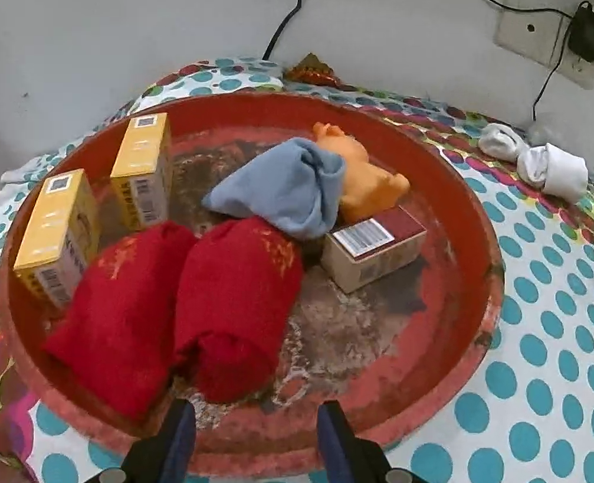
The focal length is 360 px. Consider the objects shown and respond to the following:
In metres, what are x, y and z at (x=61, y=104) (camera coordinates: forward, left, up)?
(0.512, 0.400, 0.267)

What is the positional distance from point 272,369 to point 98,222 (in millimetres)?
177

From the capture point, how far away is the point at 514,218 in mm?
294

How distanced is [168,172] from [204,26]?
11.53 inches

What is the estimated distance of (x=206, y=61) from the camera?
42.0 centimetres

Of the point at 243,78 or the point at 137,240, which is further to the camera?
the point at 243,78

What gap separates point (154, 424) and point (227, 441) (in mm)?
37

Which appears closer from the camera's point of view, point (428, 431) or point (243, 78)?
point (428, 431)

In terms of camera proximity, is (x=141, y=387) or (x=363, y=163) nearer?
(x=141, y=387)

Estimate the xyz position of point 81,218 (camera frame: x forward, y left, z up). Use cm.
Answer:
(19.8, 13.3, 2.0)

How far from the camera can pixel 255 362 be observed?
13.9cm

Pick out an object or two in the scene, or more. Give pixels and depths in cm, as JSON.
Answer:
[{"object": "grey-blue sock", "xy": [291, 187], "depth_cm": 19.3}, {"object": "maroon box", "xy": [372, 246], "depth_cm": 20.5}, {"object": "orange toy", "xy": [364, 176], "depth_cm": 22.6}, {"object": "round red tray", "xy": [466, 234], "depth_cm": 23.7}]

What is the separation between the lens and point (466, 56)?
39.7cm

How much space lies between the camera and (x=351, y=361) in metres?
0.184

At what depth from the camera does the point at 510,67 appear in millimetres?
388

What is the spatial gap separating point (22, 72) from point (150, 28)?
277 mm

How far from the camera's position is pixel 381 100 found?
43.0 centimetres

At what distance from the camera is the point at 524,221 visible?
29.4 cm
